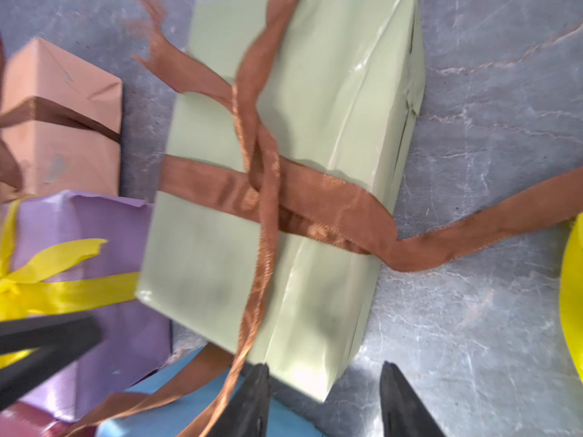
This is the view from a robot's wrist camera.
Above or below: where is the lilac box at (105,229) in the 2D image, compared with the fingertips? above
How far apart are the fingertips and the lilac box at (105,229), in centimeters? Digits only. 18.7
